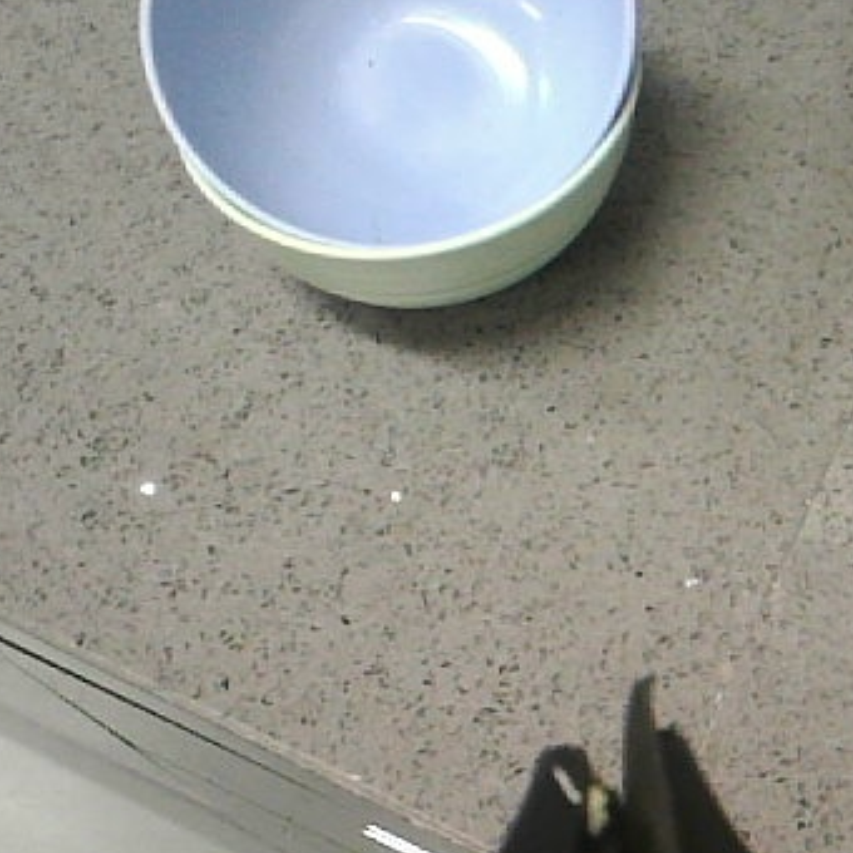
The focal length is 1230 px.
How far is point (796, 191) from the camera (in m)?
0.392
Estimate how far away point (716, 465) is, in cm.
34.9
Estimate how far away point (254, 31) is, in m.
0.363
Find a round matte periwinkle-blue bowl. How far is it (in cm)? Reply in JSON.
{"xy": [382, 89], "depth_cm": 38.8}
